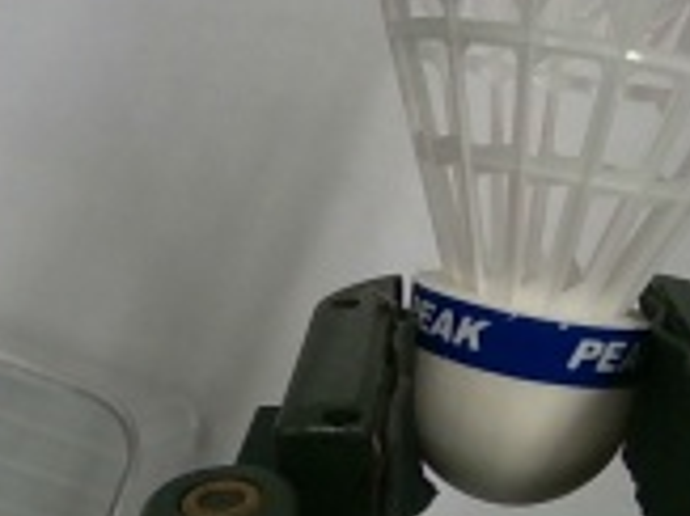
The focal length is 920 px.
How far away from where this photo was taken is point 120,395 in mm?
236

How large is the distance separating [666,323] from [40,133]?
0.19 meters

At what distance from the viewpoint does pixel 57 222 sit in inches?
9.47

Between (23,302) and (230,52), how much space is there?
0.08 m

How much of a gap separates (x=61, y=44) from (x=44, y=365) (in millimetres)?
82

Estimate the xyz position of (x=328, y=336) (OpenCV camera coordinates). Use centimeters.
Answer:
(-0.2, 0.8, 9.4)

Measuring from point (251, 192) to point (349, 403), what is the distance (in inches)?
6.52

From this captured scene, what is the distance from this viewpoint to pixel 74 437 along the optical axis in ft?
0.77

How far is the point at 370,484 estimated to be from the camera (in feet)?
0.25

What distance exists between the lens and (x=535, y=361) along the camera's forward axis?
0.286 ft

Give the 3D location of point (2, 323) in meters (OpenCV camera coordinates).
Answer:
(-0.085, 0.017, 0.238)

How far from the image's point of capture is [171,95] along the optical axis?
24.4cm

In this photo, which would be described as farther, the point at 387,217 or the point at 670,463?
the point at 387,217

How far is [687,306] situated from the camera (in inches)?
3.69

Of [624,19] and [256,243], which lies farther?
[256,243]

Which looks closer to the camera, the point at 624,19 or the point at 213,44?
the point at 624,19

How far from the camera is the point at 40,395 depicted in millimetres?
235

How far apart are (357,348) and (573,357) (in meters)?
0.02

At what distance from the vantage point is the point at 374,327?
9.5cm

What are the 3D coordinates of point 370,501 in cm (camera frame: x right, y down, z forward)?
(0.2, 2.1, 7.7)

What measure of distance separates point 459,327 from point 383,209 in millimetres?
153
